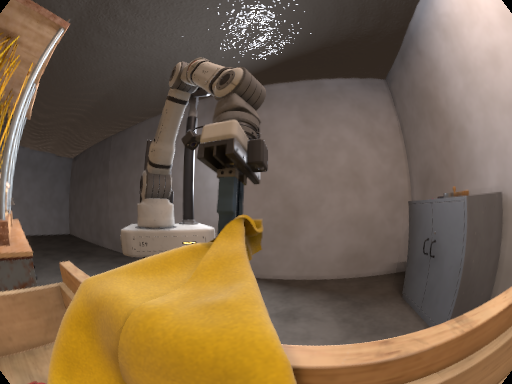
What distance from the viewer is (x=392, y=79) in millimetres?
1742

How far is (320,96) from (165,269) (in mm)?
2640

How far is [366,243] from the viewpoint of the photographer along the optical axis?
6.292 feet

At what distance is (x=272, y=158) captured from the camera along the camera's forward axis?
2326 mm

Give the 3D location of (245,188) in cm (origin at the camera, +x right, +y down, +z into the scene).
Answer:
(-13.4, -4.5, 239.3)

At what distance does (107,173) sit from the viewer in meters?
3.380

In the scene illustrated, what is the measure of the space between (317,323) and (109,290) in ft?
4.907

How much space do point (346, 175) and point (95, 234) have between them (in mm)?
5447

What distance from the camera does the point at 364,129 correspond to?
2.018m

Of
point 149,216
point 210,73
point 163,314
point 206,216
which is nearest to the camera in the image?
point 163,314

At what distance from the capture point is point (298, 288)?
6.047 ft

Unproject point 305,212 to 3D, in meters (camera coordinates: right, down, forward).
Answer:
(0.585, 0.242, 2.161)

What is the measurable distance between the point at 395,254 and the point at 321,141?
5.613 feet

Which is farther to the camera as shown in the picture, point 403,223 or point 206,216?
point 206,216

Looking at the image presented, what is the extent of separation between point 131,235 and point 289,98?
246.4 cm

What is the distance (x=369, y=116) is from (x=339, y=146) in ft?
2.073

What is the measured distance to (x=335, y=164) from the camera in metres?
2.102

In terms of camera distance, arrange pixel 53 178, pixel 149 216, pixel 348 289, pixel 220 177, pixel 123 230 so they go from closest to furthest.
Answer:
pixel 220 177
pixel 123 230
pixel 149 216
pixel 348 289
pixel 53 178

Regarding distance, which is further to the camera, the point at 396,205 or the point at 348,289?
the point at 396,205

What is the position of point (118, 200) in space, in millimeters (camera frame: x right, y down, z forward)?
(-2836, 175, 3159)

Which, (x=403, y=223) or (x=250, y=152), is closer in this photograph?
(x=250, y=152)

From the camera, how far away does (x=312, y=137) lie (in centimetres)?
220.3

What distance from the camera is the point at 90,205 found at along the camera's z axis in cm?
358.3
